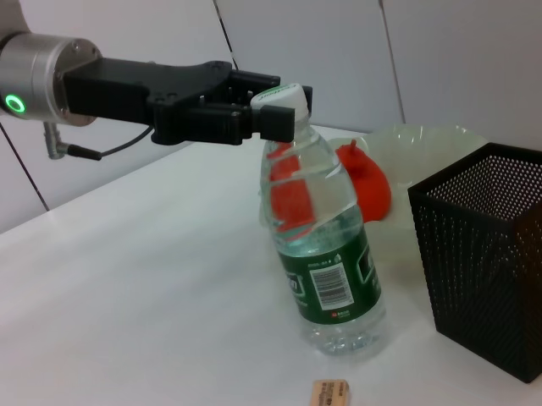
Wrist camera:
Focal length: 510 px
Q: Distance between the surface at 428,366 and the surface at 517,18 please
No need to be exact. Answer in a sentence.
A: Between the surface at 428,366 and the surface at 517,18, the distance is 13 inches.
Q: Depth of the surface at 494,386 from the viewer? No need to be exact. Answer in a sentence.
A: The camera depth at the surface at 494,386 is 12 inches.
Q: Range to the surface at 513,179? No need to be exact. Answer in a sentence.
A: The surface at 513,179 is at a depth of 13 inches.
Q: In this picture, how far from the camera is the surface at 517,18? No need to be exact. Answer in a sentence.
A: The range from the camera to the surface at 517,18 is 19 inches.
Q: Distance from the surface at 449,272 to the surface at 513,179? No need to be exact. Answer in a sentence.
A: Measured in 3D, the distance from the surface at 513,179 to the surface at 449,272 is 3 inches.
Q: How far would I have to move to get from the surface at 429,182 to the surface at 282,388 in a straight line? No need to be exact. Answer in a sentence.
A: Measured in 3D, the distance from the surface at 429,182 to the surface at 282,388 is 7 inches.
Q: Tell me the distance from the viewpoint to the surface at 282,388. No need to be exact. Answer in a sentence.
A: The camera's distance to the surface at 282,388 comes out to 14 inches.
